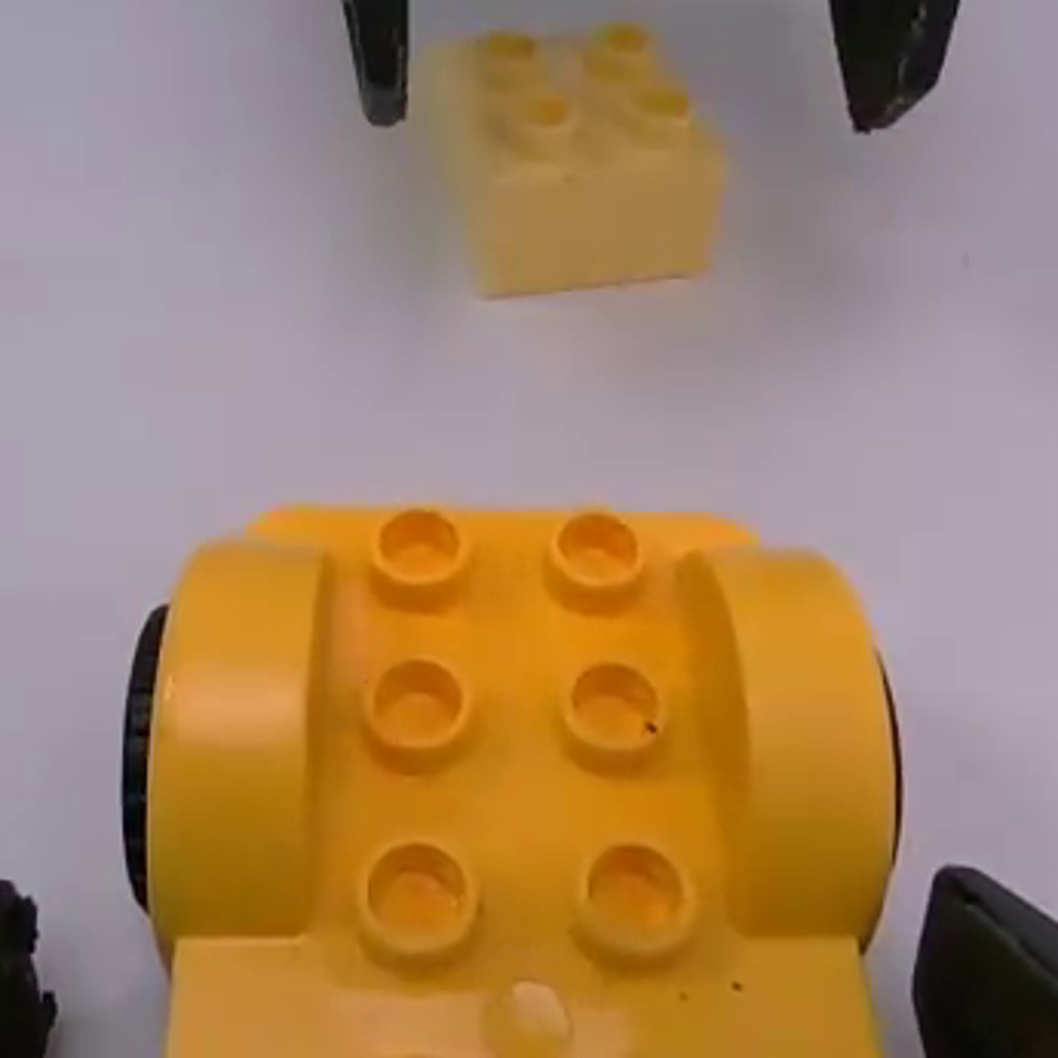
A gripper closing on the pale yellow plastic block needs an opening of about 3.7 centimetres.
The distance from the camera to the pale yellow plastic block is 16.2 centimetres.
